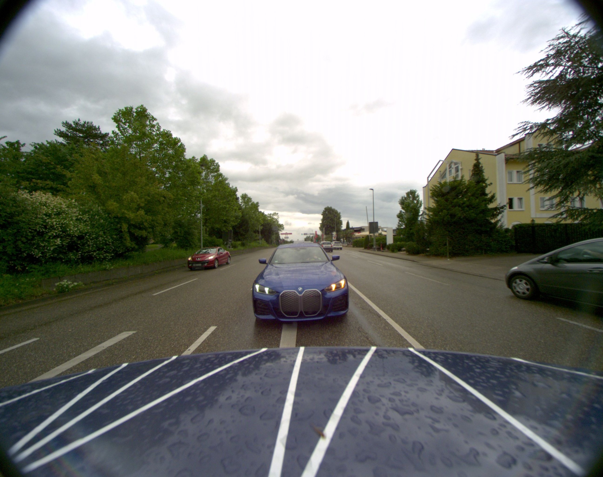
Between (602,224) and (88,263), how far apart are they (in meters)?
21.8

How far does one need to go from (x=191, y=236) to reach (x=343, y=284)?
17897mm

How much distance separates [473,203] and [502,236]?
3569 millimetres

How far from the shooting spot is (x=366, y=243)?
34.7 metres

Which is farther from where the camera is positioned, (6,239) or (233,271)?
(233,271)

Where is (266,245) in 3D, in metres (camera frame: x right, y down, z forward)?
(-9.50, 1.09, 55.44)

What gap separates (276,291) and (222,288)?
16.5 feet

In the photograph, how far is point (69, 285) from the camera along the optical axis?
7.79 metres

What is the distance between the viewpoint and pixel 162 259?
44.4ft

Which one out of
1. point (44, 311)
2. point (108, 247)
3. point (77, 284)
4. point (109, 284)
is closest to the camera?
point (44, 311)

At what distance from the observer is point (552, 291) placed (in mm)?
4652

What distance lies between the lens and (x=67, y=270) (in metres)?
7.98

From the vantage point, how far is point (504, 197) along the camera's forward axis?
23.9 meters

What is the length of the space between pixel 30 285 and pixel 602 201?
18.3m

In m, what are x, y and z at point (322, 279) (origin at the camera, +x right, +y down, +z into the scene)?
(0.38, 0.74, 4.13)

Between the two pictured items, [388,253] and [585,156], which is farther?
[388,253]

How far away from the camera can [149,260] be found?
494 inches

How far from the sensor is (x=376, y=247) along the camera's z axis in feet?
93.2

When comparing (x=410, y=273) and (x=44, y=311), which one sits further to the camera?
(x=410, y=273)

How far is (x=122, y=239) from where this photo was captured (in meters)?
10.3

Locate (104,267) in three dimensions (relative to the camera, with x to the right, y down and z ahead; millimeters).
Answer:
(-9257, 1220, 9881)

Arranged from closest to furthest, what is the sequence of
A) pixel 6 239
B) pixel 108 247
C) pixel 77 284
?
pixel 6 239 < pixel 77 284 < pixel 108 247

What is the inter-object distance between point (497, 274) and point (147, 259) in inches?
718
